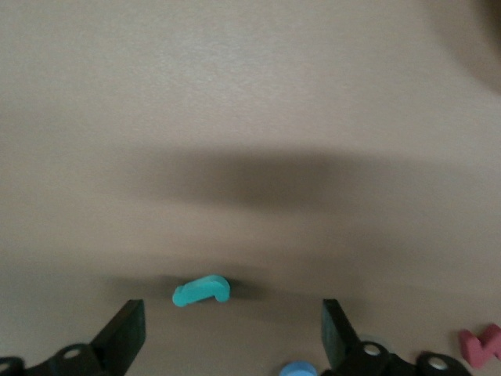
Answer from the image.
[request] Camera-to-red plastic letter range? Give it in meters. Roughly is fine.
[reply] It's roughly 0.18 metres from the lens.
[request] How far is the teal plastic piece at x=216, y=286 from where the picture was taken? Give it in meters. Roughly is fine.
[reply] Around 0.18 metres.
